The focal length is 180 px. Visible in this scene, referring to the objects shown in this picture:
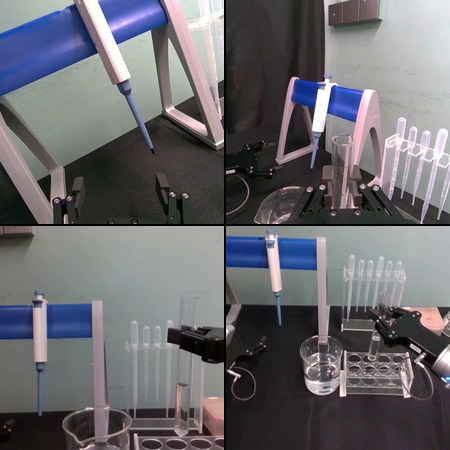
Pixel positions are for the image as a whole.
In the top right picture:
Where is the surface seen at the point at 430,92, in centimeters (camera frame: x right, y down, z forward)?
(33.1, -7.1, 67.6)

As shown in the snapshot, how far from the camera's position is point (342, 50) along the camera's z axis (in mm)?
882

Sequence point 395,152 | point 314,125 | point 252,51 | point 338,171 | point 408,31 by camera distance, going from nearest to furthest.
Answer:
point 338,171 → point 395,152 → point 314,125 → point 408,31 → point 252,51

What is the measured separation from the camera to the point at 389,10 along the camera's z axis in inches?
27.59

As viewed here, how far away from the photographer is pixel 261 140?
74.7 cm

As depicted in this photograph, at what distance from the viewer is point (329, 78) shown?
1.407 feet

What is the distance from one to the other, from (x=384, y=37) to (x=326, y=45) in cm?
31.9

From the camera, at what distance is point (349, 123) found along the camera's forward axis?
97.5 centimetres

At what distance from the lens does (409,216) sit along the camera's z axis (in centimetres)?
41.6

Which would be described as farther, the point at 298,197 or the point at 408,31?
the point at 408,31

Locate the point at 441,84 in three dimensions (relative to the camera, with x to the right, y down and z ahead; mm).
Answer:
(354, -94, 647)

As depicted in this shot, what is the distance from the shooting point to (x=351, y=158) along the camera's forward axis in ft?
0.466

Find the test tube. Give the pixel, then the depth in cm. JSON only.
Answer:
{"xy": [342, 163], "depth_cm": 14.1}

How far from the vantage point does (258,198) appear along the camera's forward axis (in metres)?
0.450

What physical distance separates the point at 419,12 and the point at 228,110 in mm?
821

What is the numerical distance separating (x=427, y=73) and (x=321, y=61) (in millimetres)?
493

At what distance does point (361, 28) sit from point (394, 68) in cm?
22.8

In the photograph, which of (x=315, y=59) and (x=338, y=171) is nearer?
(x=338, y=171)
